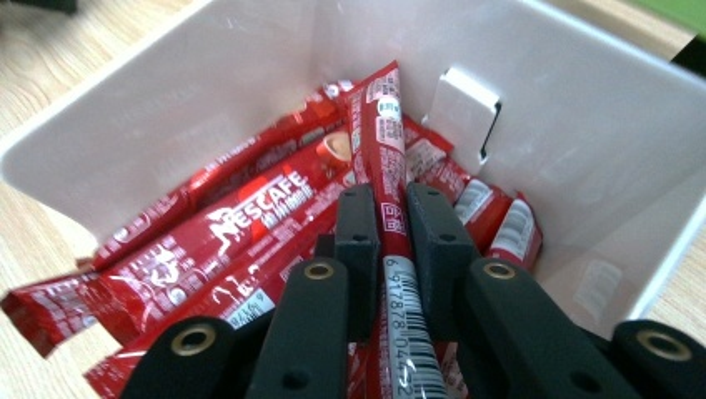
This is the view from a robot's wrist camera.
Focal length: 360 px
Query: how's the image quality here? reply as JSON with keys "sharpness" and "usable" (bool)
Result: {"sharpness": "slightly soft", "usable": true}
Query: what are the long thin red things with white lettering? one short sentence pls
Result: They're Nescafé stick packets.
Query: camera-to-white box at pixel (x=583, y=125) minus camera-to-point at (x=620, y=60) in centimetres? A rough figure will do.
Result: Approximately 2cm.
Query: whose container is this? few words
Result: Can't tell from the photo.
Query: the depth at the point at (x=122, y=138) in centimetres? A rough figure will do.
Result: Approximately 11cm.
